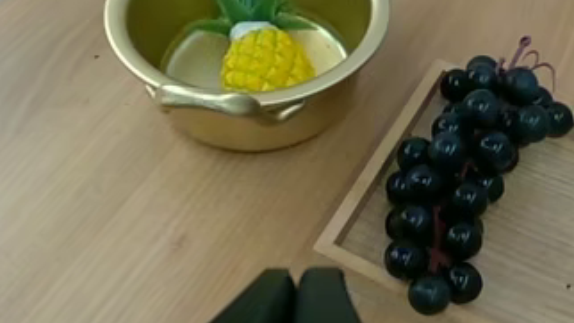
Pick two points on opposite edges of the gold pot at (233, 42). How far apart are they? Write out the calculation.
Physical size: about 15.0 cm
Edge pixels: (123, 63), (387, 13)
Size in pixels = sqrt((387 - 123)^2 + (63 - 13)^2) = 269 px
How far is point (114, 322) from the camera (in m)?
0.355
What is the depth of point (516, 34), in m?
0.512
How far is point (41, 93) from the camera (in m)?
0.451
